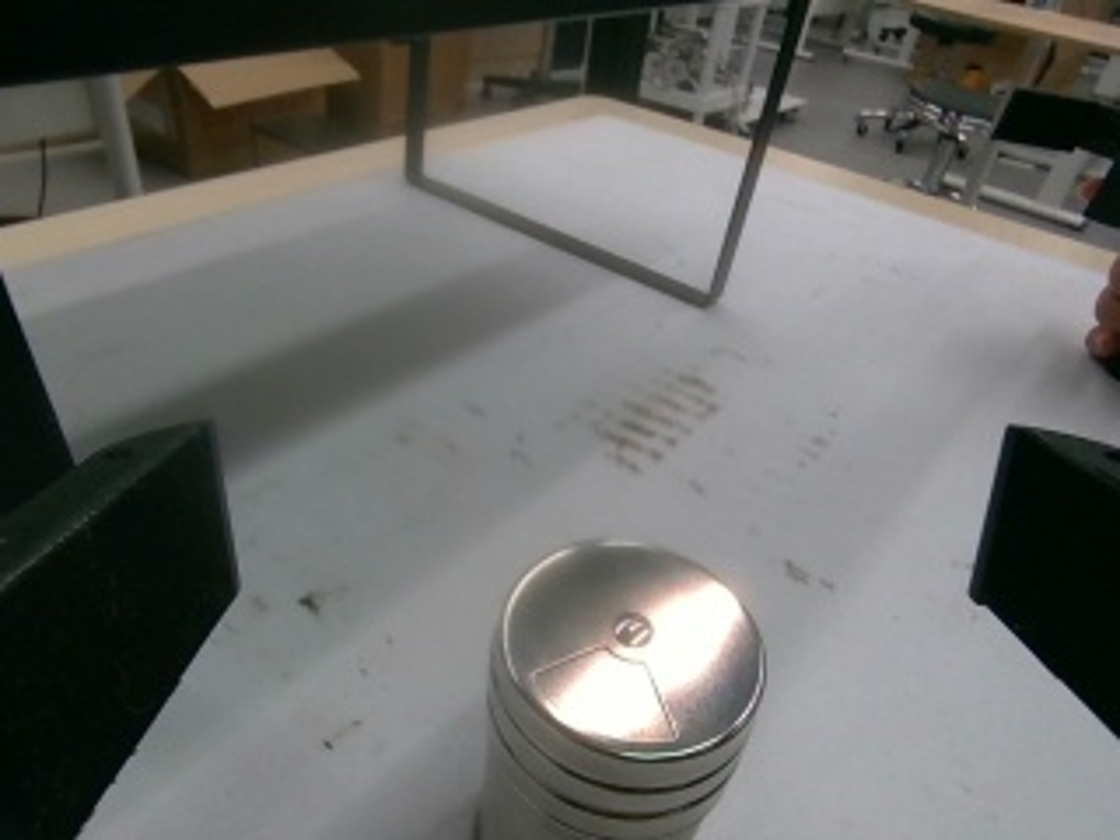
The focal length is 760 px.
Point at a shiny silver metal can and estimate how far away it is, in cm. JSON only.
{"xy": [624, 652], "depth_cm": 11.0}
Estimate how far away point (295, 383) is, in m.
0.29
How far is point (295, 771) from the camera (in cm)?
17.2
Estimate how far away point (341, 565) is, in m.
0.22
